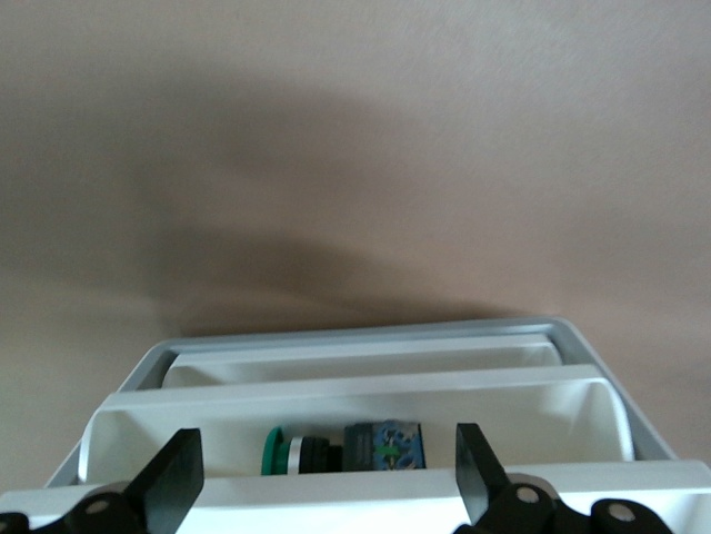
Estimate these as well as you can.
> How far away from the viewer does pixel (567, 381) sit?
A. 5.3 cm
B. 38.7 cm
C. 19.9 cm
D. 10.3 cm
C.
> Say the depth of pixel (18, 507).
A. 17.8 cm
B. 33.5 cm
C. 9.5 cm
A.
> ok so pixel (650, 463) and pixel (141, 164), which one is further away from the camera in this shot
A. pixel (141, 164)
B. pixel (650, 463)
A.
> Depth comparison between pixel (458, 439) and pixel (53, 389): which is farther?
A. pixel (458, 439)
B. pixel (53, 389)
B.
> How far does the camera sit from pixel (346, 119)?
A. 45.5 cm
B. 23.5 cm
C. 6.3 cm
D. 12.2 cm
B.
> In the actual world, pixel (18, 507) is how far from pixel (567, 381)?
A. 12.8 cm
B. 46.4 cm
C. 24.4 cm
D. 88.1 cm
C.
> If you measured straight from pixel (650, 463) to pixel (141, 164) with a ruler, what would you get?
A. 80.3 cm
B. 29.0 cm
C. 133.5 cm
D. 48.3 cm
B.
